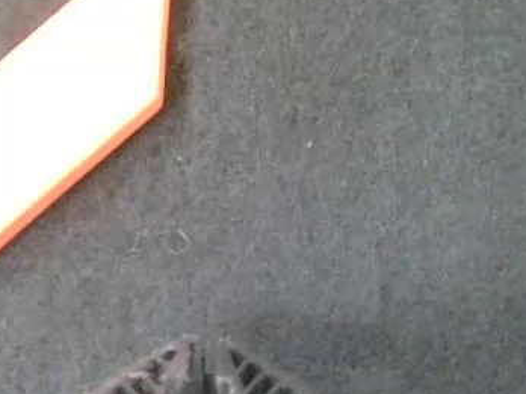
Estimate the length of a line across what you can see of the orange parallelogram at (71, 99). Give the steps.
Real size ≈ 2.8 cm
Edge pixels: (22, 42), (114, 148)
Apparent size = √((114 - 22)² + (148 - 42)²) = 140 px
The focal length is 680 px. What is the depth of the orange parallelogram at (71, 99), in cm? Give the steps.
Depth = focal length · real size / apparent size = 680 · 2.8 / 140 = 13.6 cm
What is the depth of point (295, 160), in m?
0.138
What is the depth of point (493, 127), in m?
0.138
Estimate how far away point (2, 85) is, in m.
0.134
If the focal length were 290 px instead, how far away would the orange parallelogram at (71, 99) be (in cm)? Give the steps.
Depth = focal length · real size / apparent size = 290 · 2.8 / 140 = 5.8 cm
